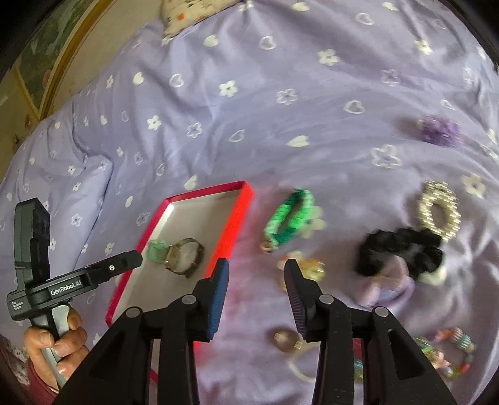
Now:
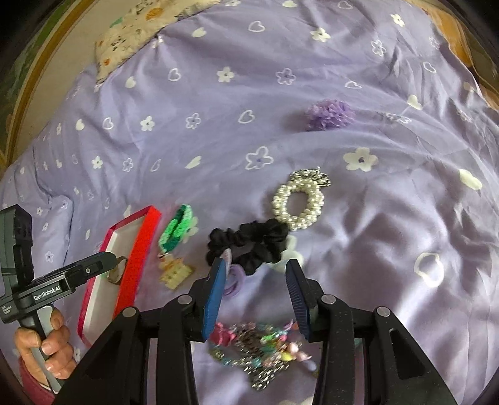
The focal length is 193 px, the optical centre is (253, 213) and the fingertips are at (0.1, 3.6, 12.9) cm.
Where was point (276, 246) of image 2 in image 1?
[438, 258]
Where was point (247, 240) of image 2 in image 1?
[402, 247]
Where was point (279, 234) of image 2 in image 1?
[438, 246]
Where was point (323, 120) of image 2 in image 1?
[440, 135]
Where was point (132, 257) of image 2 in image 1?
[220, 242]
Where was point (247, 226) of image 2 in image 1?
[404, 231]
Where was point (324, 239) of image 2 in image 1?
[458, 255]
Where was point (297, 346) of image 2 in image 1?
[442, 355]
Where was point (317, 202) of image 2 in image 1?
[456, 219]
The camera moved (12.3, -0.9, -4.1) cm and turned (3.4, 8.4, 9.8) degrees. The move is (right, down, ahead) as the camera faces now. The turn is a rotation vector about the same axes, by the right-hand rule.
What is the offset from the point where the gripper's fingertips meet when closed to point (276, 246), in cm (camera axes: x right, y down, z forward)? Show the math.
In image 1: (438, 258)
Lens distortion: too large to triangulate
Depth by eye ≈ 16.0 cm
Right of the camera = (x - centre x) · depth / focal length = (276 - 253) · 16.0 / 193 = 1.9 cm
Down from the camera = (y - centre y) · depth / focal length = (246 - 213) · 16.0 / 193 = 2.7 cm
Offset = (right, down, depth) - fingertips = (1.9, 2.7, 16.0) - (0.1, 3.6, 12.9) = (1.8, -0.9, 3.1) cm
Is that point where the fingertips would close? no
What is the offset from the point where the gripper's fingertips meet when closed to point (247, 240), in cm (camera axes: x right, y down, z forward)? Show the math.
In image 1: (402, 247)
Lens distortion: too large to triangulate
Depth by eye ≈ 18.0 cm
Right of the camera = (x - centre x) · depth / focal length = (247 - 253) · 18.0 / 193 = -0.6 cm
Down from the camera = (y - centre y) · depth / focal length = (240 - 213) · 18.0 / 193 = 2.5 cm
Offset = (right, down, depth) - fingertips = (-0.6, 2.5, 18.0) - (0.1, 3.6, 12.9) = (-0.7, -1.1, 5.1) cm
Is that point where the fingertips would close? no
